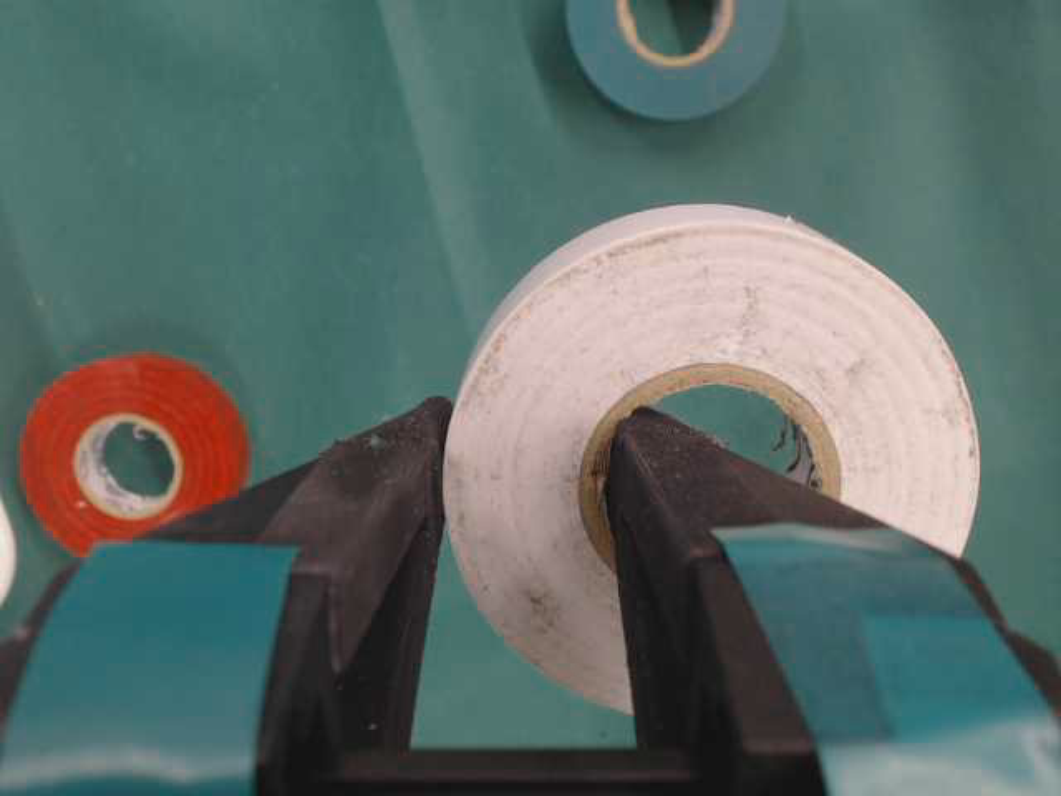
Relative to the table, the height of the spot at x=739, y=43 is 0.017 meters.
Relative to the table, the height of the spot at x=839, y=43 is 0.000 meters.
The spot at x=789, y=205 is 0.000 meters above the table.
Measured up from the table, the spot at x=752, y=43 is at 0.017 meters.
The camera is 0.375 meters above the table.
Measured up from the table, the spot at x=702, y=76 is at 0.017 meters.
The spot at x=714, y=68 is 0.017 meters above the table.
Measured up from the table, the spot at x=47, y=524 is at 0.019 meters.
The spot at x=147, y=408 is 0.018 meters above the table.
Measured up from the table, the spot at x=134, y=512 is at 0.018 meters.
